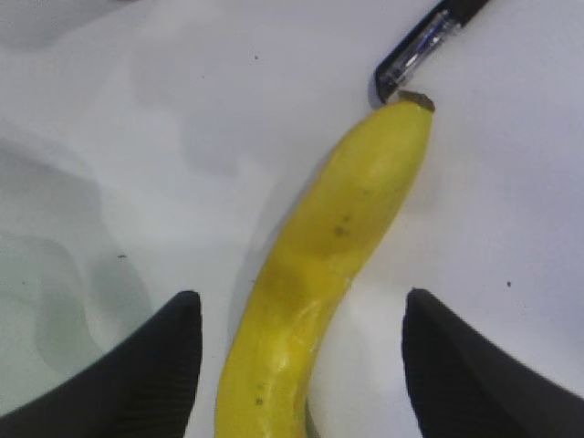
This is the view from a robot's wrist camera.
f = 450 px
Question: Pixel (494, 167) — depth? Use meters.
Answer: The distance between the lens and pixel (494, 167) is 0.170 m.

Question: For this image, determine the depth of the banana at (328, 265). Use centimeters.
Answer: The banana at (328, 265) sits 15.5 cm from the camera.

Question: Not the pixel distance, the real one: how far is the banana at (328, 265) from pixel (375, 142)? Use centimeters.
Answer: The 3D distance between the banana at (328, 265) and pixel (375, 142) comes to 4.5 cm.

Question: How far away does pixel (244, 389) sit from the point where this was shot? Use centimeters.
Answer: The camera is separated from pixel (244, 389) by 16.4 cm.

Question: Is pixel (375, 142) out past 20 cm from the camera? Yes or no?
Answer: no

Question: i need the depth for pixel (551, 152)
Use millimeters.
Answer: The camera sees pixel (551, 152) at a depth of 163 mm.

